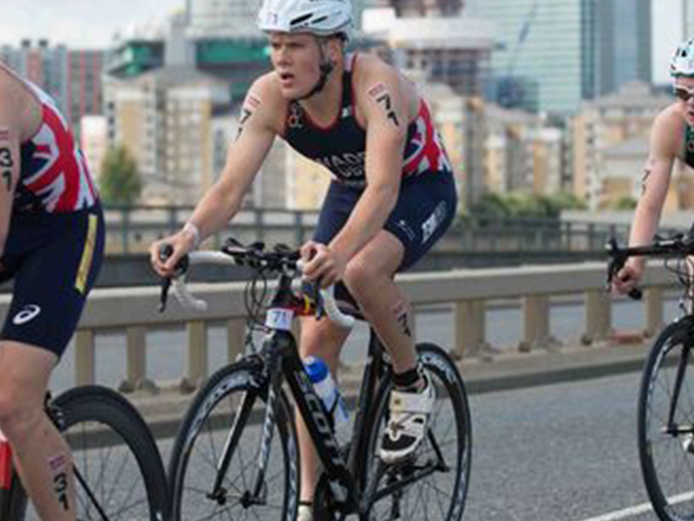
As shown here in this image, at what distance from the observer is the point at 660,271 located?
21.1 m

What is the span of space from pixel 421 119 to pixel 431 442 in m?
1.05

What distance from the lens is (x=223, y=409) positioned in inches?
282

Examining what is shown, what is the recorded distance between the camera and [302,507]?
761 cm

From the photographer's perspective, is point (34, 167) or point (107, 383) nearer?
point (34, 167)

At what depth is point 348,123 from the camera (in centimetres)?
785

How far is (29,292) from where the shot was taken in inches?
254

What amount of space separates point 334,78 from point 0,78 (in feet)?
5.84

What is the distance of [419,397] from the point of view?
8217mm

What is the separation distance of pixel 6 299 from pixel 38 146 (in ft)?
23.8

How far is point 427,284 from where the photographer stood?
1731cm

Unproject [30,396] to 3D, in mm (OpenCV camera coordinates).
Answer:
(-760, 326, 6338)

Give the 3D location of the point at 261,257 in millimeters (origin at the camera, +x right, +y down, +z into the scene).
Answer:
(-235, -8, 7239)

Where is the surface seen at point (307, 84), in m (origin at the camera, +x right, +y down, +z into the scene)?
(-0.11, -0.51, 7.69)

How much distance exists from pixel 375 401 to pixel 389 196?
80 cm

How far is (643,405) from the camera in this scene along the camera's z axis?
8974 millimetres

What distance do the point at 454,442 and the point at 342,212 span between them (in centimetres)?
92

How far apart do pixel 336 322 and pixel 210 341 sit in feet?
58.5

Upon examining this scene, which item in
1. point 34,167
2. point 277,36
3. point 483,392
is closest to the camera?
point 34,167

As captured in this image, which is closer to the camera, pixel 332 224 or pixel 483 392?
pixel 332 224

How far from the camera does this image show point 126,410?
6.92 metres

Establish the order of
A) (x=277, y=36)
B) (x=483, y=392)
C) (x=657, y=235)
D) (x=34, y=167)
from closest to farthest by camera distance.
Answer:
(x=34, y=167) < (x=277, y=36) < (x=657, y=235) < (x=483, y=392)

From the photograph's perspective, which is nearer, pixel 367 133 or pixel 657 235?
pixel 367 133
